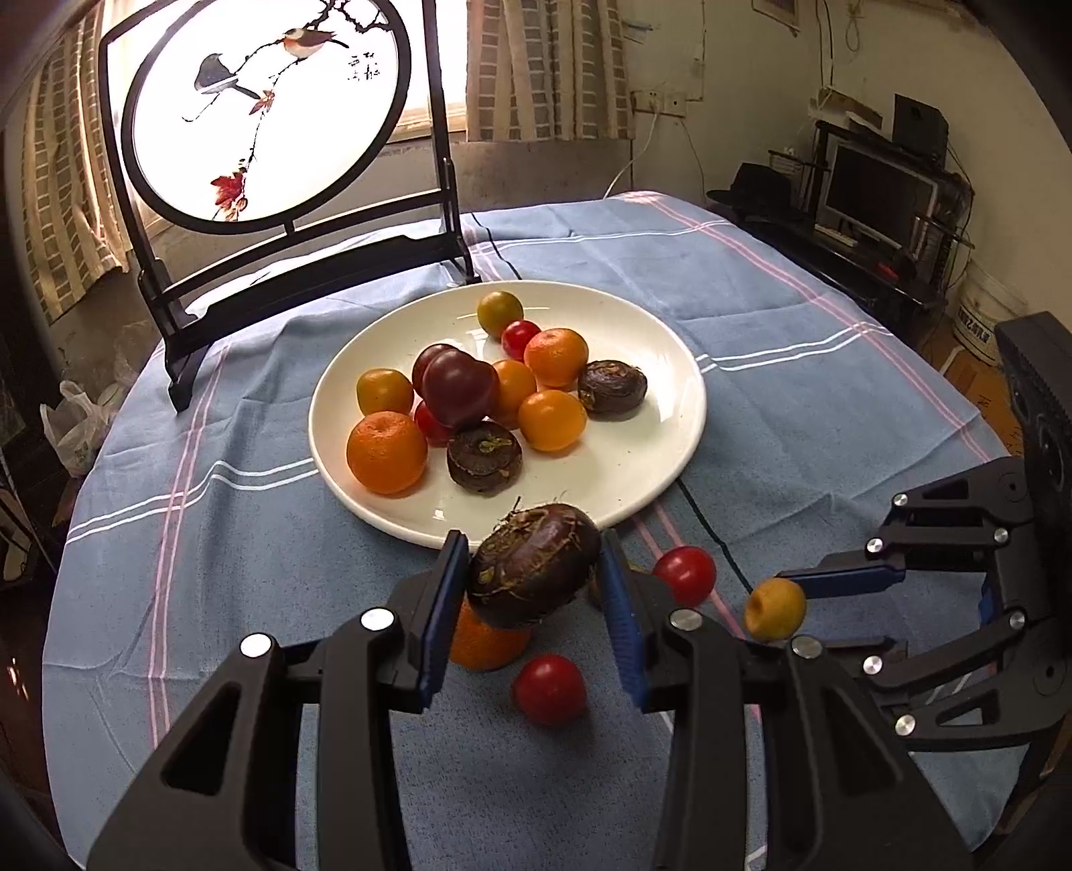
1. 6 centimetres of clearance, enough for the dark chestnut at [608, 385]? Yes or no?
yes
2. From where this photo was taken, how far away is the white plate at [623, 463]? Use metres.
approximately 0.232 metres
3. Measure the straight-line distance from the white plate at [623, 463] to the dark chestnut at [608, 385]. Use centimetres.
approximately 4.9 centimetres
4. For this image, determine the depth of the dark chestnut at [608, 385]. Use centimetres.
approximately 24.6 centimetres
